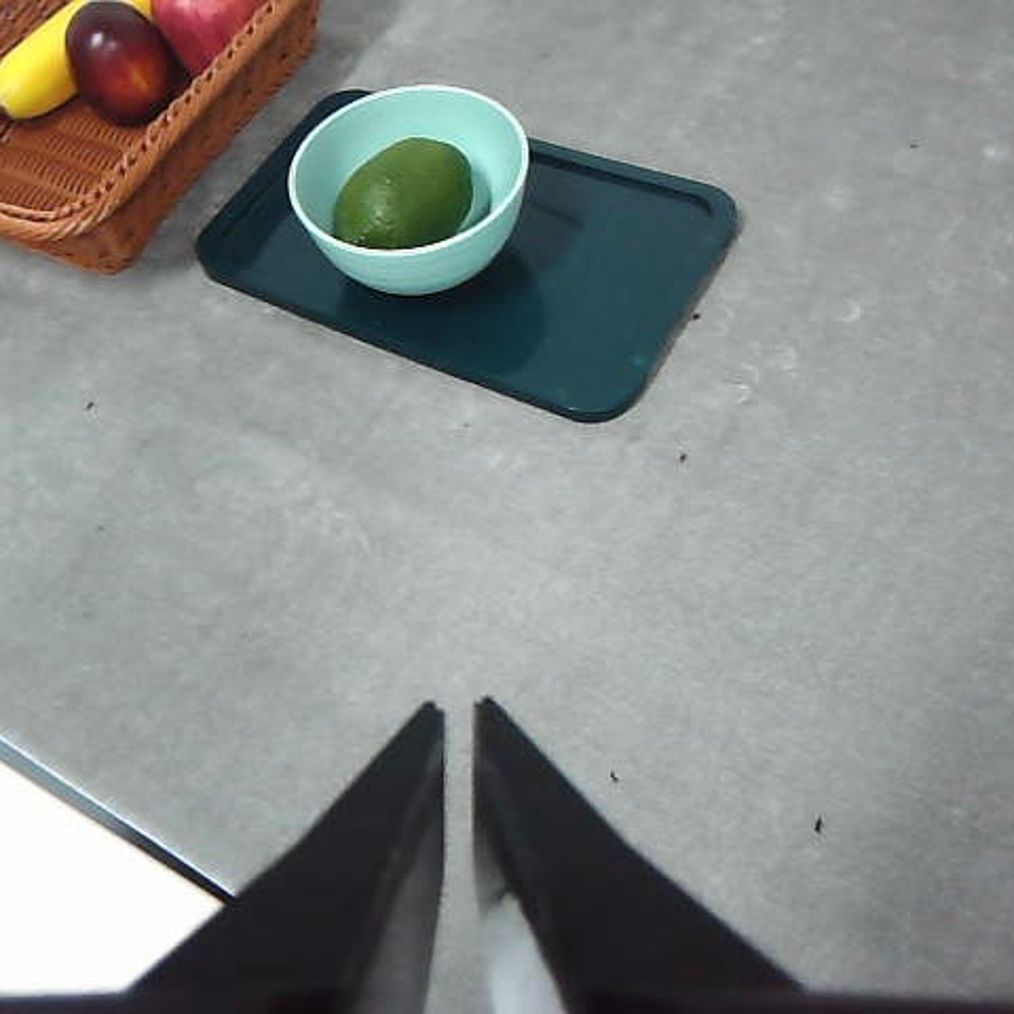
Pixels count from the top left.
Input: The teal bowl at (x=459, y=117) width (cm)?
Output: 11.9 centimetres
